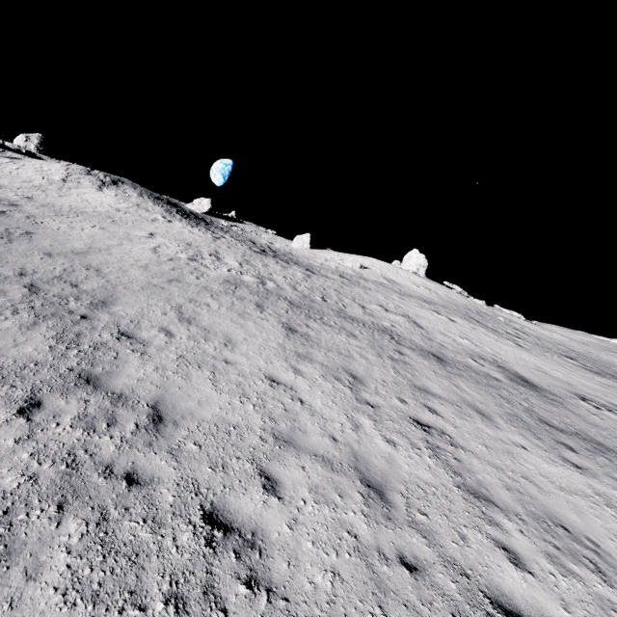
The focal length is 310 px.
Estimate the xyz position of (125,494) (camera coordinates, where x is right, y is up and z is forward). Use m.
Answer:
(-2.48, -2.52, 4.19)

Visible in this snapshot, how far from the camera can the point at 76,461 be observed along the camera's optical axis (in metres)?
4.43

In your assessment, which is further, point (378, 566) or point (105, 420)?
point (105, 420)

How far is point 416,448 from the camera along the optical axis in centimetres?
712

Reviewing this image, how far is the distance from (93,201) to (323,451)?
97.8 ft

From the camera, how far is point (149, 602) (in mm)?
3184

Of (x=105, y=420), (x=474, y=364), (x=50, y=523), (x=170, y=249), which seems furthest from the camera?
(x=170, y=249)

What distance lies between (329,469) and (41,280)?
34.3 ft

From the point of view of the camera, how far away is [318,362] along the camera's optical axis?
33.0 ft

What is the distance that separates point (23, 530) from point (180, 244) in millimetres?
20483

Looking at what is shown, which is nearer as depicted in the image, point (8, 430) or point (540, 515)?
point (8, 430)

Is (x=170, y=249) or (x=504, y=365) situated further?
(x=170, y=249)

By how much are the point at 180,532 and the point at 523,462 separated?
318 inches

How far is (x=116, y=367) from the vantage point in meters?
6.82

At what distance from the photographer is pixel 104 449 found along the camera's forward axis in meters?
4.76

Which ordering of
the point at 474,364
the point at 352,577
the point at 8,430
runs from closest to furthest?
the point at 352,577 < the point at 8,430 < the point at 474,364

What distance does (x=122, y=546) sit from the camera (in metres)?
3.59

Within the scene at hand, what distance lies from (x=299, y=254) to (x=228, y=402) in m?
33.1

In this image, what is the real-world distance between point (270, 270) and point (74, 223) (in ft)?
39.2

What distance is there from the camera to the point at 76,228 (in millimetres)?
17406

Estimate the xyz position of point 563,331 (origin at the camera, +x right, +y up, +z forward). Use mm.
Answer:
(40140, -3566, 48562)

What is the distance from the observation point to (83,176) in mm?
31453

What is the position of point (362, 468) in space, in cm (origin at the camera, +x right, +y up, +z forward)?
(107, -314, 607)
